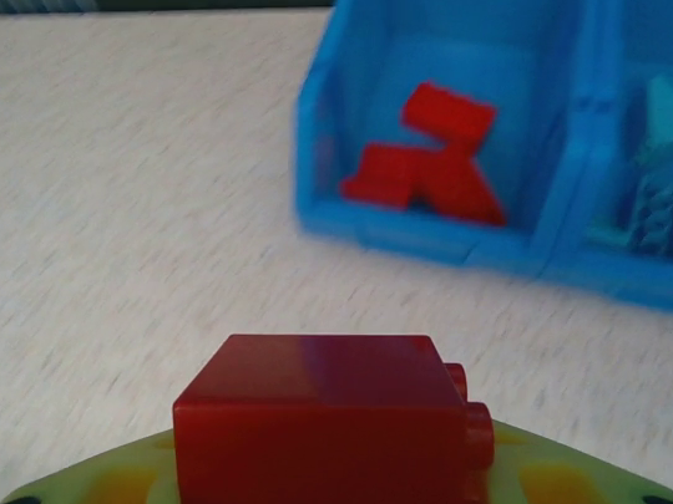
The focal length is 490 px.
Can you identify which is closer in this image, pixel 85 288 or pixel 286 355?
pixel 286 355

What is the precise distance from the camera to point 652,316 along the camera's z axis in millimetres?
310

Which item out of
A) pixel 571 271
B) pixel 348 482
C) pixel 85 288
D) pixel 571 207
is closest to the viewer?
pixel 348 482

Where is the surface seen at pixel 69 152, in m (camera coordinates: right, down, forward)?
(-0.230, -0.086, 0.416)

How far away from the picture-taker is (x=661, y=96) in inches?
13.46

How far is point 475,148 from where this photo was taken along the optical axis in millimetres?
365

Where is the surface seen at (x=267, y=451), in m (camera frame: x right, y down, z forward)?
(-0.009, 0.025, 0.061)

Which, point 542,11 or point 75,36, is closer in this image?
point 542,11

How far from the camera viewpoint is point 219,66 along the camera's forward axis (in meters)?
0.443

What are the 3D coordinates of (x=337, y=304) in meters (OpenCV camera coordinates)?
(0.000, 0.036, 0.334)

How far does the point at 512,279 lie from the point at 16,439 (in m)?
0.347

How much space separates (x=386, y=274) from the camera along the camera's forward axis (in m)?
0.340

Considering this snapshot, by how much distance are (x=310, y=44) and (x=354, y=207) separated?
8.55 inches

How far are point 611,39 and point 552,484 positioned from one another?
276 millimetres

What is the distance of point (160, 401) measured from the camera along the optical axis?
1.036ft

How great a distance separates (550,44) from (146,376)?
372 millimetres

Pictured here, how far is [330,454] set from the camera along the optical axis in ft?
0.199

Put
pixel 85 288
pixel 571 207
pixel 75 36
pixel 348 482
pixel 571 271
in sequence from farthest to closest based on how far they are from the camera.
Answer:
pixel 75 36 > pixel 85 288 > pixel 571 271 > pixel 571 207 > pixel 348 482

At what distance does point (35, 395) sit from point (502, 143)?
0.382 meters

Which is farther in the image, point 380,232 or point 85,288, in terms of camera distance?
point 85,288

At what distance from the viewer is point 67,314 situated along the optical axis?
1.147ft

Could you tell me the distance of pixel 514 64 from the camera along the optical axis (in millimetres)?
407

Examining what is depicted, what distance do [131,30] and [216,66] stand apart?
0.110m
